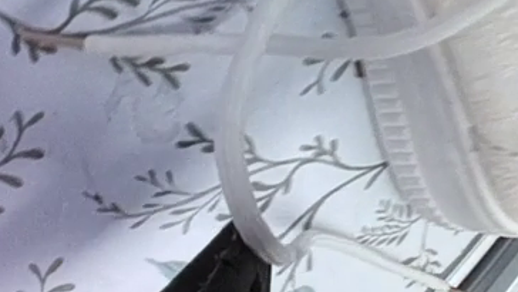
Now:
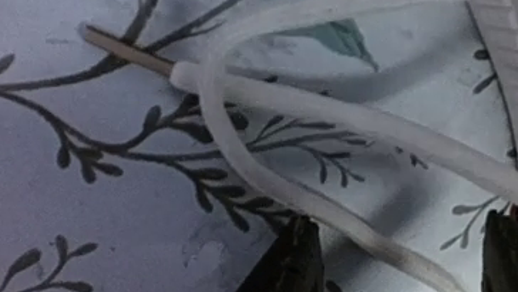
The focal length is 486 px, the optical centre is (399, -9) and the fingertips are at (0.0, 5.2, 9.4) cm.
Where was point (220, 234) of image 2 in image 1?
[130, 90]
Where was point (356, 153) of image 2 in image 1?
[219, 17]
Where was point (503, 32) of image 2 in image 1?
out of view
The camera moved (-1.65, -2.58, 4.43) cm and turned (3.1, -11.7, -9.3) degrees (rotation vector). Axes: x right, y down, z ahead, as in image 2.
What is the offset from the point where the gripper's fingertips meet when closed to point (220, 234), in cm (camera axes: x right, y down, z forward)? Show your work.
Match in image 1: (130, 90)
Lens distortion: too large to triangulate
Depth by eye ≈ 8.7 cm
Right of the camera ≈ -3.7 cm
Down from the camera ≈ 5.0 cm
Offset = (right, down, depth) - fingertips = (-3.7, 5.0, 8.7) - (0.0, 5.2, 9.4) = (-3.7, -0.2, -0.7) cm
Between the fingers? maybe
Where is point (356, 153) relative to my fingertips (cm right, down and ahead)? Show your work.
Match in image 1: (219, 17)
Lens distortion: small
Without the rotation = (219, 17) rotated by (-3.1, 11.7, 9.3) degrees = (321, 21)
Shift in y = 21 - 153 = -132 px
Pixels from centre = 21 - (-9) = 30 px
Depth = (focal length × move down - pixels from centre × move ahead) / shift = (486 × (-2.58) - 30 × 4.43) / (-132) = (-1253.88 - 132.9) / (-132) = -1386.78 / (-132) = 10.5 cm
Right of the camera = (x - centre x) × depth / focal length = (356 - 399) × 10.5 / 486 = -0.9 cm
Down from the camera = (y - centre y) × depth / focal length = (153 - (-9)) × 10.5 / 486 = 3.5 cm
Offset = (right, down, depth) - fingertips = (-0.9, 3.5, 10.5) - (0.0, 5.2, 9.4) = (-0.9, -1.7, 1.1) cm
Between the fingers? no
